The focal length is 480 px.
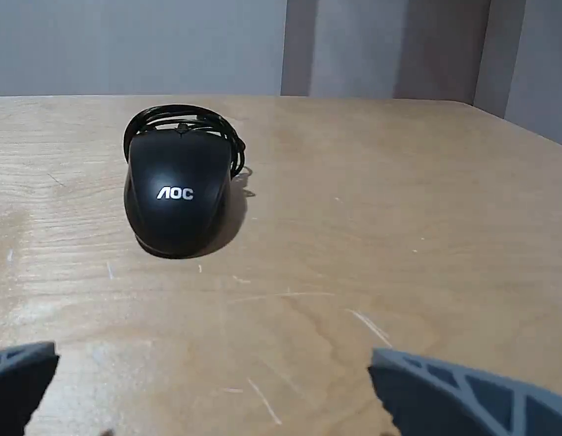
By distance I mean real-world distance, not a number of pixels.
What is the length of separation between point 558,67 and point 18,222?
183.7 centimetres

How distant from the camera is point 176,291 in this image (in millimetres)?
204

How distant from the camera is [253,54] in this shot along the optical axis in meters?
1.347

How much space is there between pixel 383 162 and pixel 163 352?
10.62 inches

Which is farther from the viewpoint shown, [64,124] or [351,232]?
[64,124]

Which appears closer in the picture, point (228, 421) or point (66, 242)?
point (228, 421)

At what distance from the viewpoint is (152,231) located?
222mm

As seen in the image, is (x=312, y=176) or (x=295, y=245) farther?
(x=312, y=176)

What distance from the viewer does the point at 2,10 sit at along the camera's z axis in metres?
1.258

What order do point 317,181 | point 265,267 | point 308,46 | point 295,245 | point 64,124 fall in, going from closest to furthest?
point 265,267 < point 295,245 < point 317,181 < point 64,124 < point 308,46

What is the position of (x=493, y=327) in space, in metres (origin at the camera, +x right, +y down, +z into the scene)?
(0.088, 0.045, 0.202)

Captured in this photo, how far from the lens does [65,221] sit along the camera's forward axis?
0.828ft

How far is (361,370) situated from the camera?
0.171 meters

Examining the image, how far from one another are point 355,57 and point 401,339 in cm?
157.0

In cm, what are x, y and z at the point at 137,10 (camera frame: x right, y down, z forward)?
(-37.5, -55.9, 122.3)

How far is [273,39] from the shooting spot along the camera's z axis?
134.4 centimetres

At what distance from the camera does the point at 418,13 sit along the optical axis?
1.623m

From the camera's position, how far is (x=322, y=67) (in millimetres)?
1616

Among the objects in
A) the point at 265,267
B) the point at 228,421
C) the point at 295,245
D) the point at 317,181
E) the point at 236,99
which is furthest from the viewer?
the point at 236,99

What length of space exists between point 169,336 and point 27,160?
23.7cm

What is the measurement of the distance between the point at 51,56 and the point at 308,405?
1.489 metres

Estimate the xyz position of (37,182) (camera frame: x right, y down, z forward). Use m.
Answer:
(-0.162, -0.024, 0.301)

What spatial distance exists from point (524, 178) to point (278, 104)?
277mm
